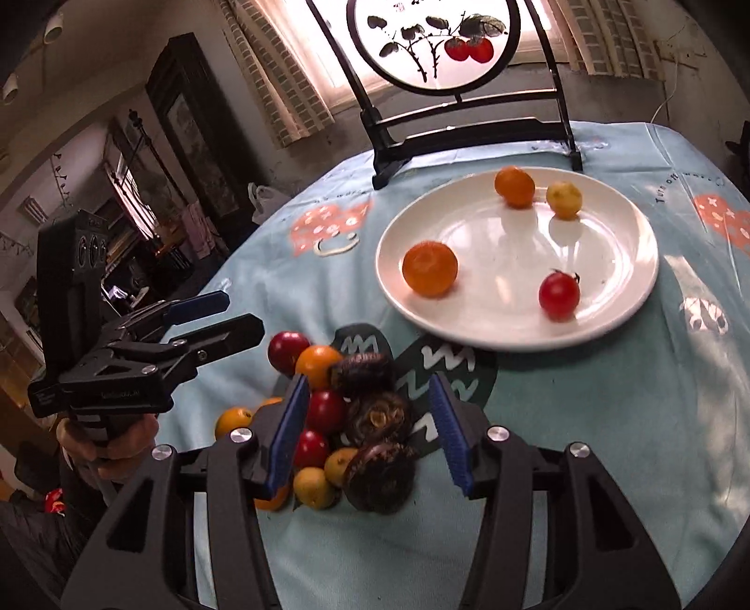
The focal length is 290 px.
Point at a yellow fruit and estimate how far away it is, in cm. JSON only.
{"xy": [337, 462], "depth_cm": 14.8}
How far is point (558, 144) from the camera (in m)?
0.379
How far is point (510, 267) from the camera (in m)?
0.222
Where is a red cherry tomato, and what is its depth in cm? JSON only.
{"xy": [558, 291], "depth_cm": 15.7}
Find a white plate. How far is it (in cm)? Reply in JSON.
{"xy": [506, 250], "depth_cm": 23.8}
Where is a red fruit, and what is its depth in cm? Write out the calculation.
Pixel: (285, 348)
Edges: (275, 369), (296, 332)
Span in pixels = sqrt((296 - 275)**2 + (369 - 332)**2) = 43 px
True span ~ 3.7 cm
Depth = focal length * true span / span in pixels = 290 * 3.7 / 43 = 25.0 cm
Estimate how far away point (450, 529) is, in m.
0.114
